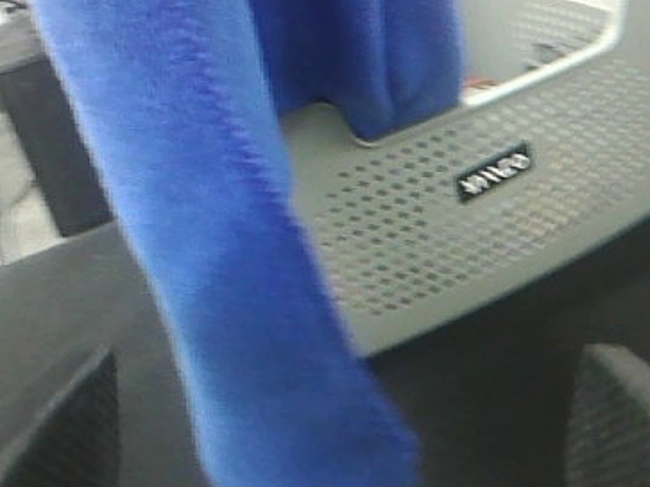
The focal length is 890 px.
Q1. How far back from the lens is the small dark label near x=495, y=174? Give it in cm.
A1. 49.1 cm

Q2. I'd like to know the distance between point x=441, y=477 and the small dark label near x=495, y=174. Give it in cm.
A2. 16.4 cm

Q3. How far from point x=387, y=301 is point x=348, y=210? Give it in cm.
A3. 6.5 cm

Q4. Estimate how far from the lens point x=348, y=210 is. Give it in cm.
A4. 46.3 cm

